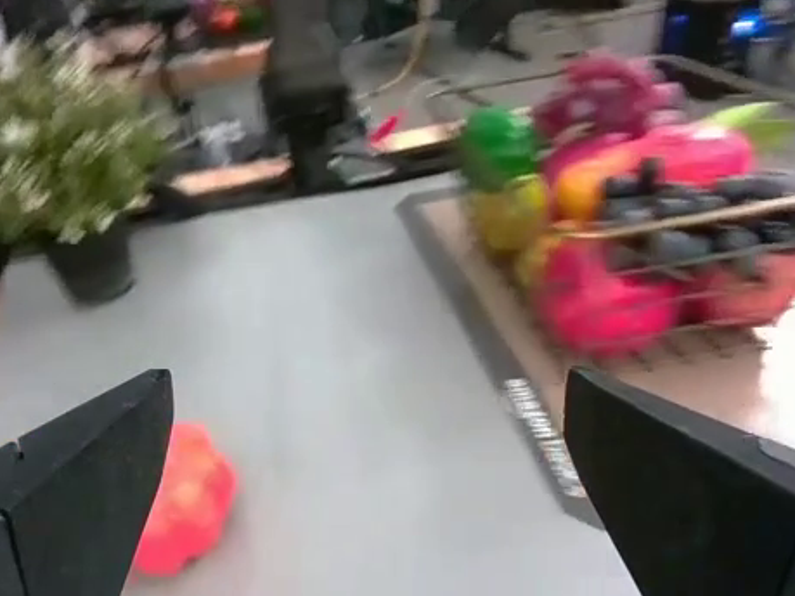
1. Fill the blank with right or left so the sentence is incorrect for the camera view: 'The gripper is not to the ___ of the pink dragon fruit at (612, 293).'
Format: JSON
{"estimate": "left"}
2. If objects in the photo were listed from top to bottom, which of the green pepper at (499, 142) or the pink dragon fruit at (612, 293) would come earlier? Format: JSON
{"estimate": "the green pepper"}
